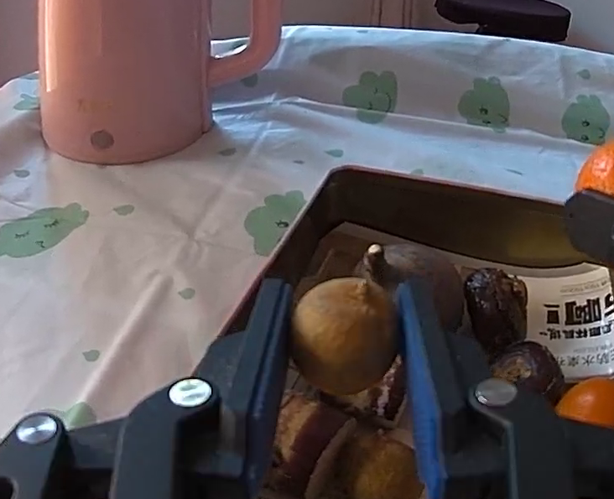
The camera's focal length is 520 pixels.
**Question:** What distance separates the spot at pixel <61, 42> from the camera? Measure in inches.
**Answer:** 11.8 inches

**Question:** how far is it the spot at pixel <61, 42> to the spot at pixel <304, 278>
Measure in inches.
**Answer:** 9.1 inches

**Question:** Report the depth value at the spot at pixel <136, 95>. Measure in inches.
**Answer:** 12.8 inches

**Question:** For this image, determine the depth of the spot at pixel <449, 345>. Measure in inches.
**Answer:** 3.8 inches

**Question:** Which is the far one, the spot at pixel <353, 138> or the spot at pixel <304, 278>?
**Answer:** the spot at pixel <353, 138>

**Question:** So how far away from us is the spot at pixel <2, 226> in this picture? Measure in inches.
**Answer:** 10.9 inches

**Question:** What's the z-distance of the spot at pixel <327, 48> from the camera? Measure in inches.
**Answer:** 16.3 inches

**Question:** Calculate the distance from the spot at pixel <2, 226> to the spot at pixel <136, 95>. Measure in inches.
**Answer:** 5.0 inches

